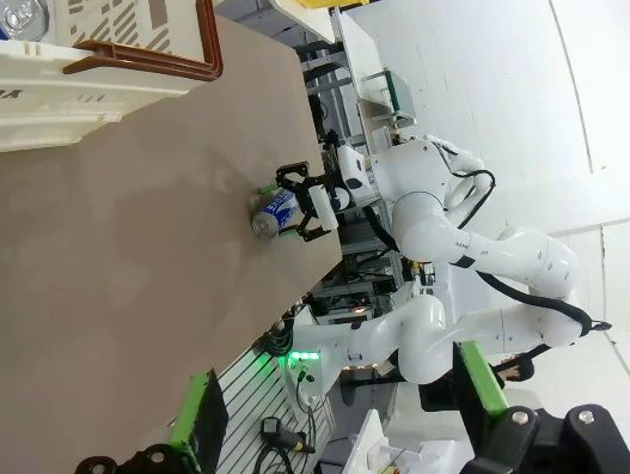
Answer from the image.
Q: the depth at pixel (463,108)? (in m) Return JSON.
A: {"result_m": 4.19}
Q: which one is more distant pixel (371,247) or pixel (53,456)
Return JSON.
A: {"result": "pixel (371,247)"}
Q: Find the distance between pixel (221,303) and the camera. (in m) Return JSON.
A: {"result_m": 0.65}
